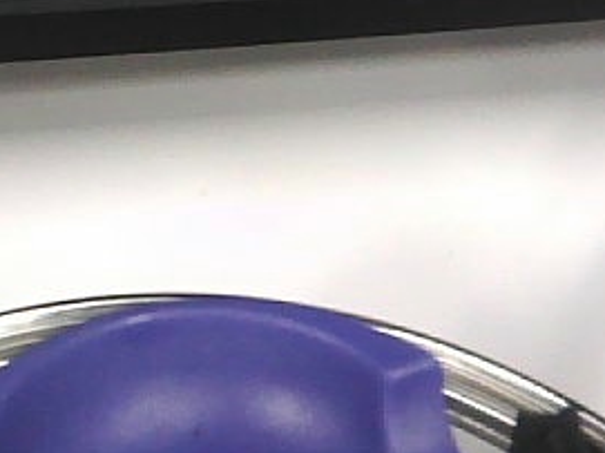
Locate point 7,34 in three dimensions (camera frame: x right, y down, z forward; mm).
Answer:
(-88, -58, 324)

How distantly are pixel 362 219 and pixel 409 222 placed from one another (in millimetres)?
20

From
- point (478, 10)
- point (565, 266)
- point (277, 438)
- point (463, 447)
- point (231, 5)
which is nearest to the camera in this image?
point (277, 438)

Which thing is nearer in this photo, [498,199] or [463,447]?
[463,447]

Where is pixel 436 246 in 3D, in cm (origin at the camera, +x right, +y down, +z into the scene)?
(5.6, 0.8, 46.6)

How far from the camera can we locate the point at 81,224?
42.5 cm

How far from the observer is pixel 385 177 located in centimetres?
44.8

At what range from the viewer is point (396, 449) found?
0.109 m

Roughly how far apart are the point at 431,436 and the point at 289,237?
13.35 inches

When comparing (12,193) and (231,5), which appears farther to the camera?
(12,193)

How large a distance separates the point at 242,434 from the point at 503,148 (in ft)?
1.177

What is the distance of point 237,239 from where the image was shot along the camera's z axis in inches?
17.45

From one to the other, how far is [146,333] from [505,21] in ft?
0.912

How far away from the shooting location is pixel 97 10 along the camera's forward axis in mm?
326

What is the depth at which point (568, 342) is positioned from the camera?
499mm

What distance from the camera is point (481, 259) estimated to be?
47.3cm

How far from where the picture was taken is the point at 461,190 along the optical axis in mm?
458

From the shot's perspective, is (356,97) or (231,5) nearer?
(231,5)

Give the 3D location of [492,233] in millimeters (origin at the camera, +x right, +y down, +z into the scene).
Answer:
(80, 3, 469)

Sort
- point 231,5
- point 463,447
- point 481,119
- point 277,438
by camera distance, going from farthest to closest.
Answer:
point 481,119
point 231,5
point 463,447
point 277,438

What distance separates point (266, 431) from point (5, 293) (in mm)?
336

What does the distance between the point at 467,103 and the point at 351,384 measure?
344 millimetres

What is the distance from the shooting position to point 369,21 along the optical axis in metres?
0.353
